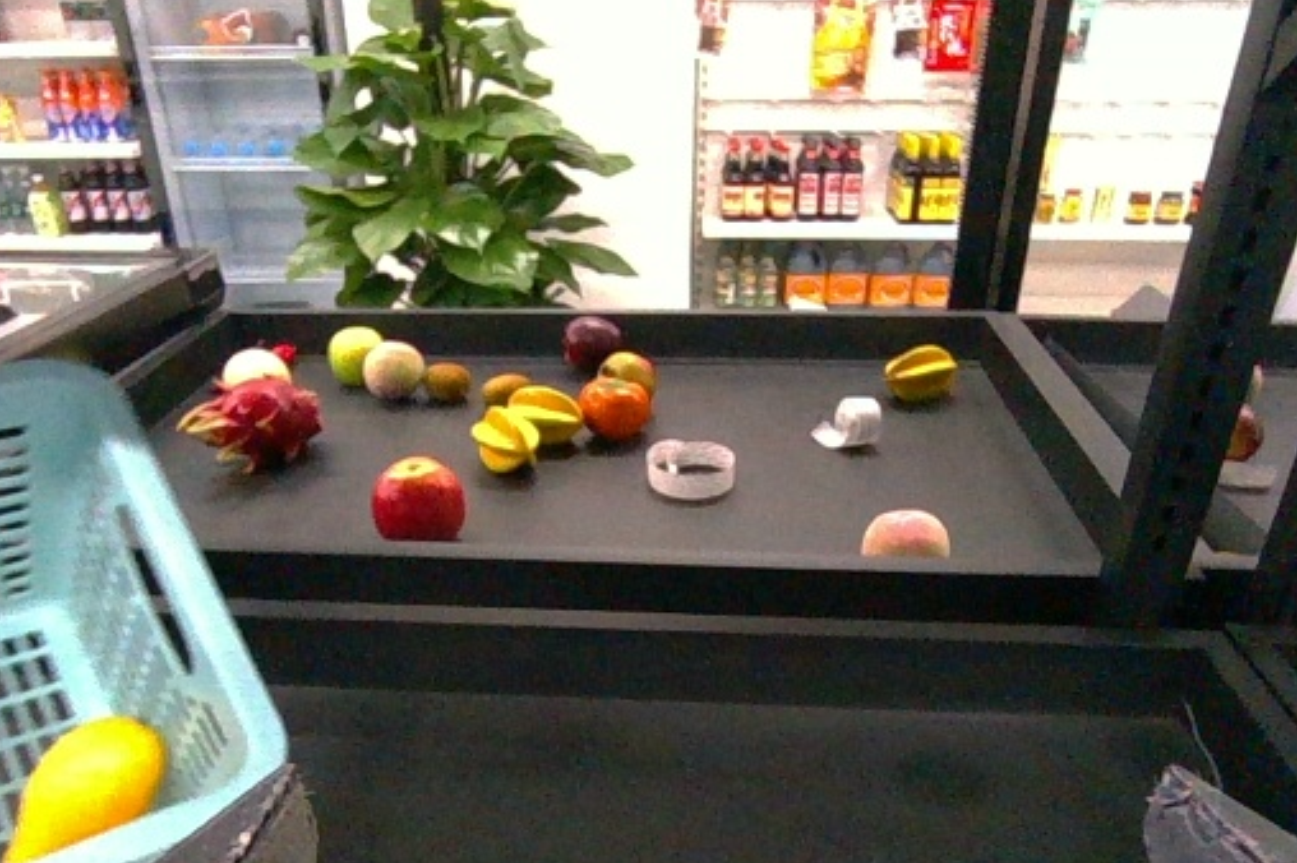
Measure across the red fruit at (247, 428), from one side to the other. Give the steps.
Real size ~ 12.7 cm
Edge pixels: (219, 462), (287, 382)
Size in the image = sqrt((287 - 219)**2 + (462 - 382)**2) = 105 px
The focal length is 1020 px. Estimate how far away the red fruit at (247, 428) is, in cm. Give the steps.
Distance = focal length * real size / size in the image = 1020 * 12.7 / 105 = 123.4 cm
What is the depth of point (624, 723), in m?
0.800
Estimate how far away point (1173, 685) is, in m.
0.776
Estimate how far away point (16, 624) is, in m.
0.627
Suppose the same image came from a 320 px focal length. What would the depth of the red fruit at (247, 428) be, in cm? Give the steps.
Distance = focal length * real size / size in the image = 320 * 12.7 / 105 = 38.7 cm
